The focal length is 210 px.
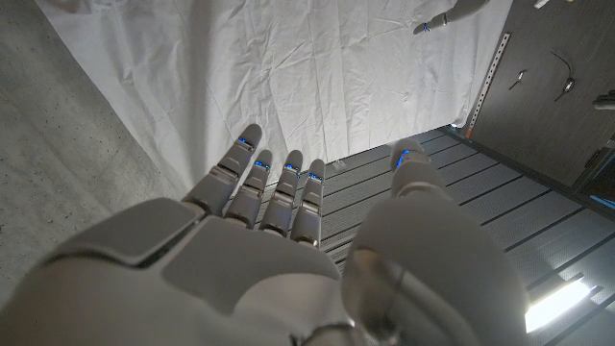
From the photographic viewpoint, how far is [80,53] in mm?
565

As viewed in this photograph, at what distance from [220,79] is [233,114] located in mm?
127

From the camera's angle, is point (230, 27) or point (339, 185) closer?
point (230, 27)

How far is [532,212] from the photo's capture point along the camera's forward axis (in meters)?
1.579

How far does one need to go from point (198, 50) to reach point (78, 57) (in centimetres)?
29.7

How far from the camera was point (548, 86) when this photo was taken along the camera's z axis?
5.497ft

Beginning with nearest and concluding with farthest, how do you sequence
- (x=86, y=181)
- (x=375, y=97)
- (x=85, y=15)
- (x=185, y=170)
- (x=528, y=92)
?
(x=85, y=15)
(x=86, y=181)
(x=185, y=170)
(x=375, y=97)
(x=528, y=92)

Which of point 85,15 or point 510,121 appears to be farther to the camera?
point 510,121

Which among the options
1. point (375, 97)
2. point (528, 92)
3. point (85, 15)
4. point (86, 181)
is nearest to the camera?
point (85, 15)

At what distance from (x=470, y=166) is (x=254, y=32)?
2.168 m

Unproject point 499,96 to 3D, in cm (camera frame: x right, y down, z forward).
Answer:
(180.6, -69.6, 196.8)

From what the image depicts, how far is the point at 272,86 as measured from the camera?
819mm

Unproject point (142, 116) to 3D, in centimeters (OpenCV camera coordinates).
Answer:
(-54.1, -19.1, 71.8)

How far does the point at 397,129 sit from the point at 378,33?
47.0 centimetres

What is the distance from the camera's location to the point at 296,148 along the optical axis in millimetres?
1009

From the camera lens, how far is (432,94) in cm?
111.9

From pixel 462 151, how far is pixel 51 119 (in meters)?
2.781

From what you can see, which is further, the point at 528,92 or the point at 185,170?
the point at 528,92

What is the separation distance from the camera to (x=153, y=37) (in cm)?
64.3

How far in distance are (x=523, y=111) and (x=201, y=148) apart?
2522mm

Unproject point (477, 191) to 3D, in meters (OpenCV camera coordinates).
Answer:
(1.443, 0.104, 1.772)

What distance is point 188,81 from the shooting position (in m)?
0.732

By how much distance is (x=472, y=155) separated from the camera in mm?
2097
